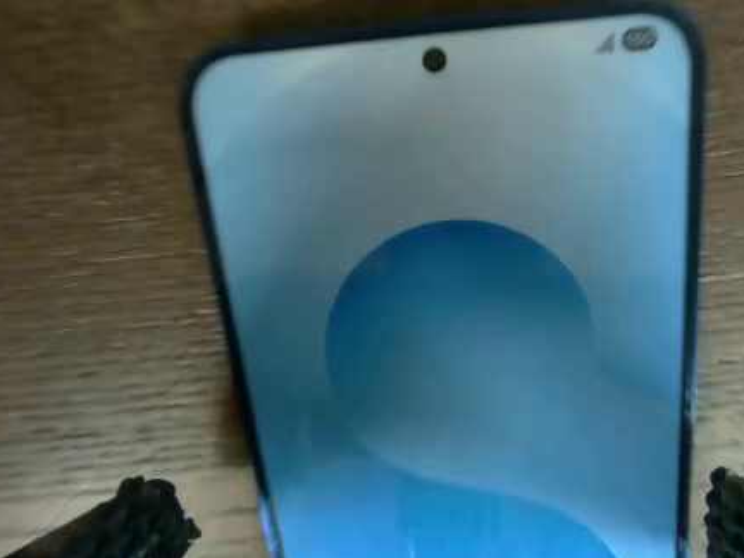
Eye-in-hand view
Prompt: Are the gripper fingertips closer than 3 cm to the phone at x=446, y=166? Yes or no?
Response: No.

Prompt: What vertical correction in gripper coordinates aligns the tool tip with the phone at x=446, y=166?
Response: Up by 5.5 cm.

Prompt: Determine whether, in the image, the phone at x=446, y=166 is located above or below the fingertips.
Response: Above.

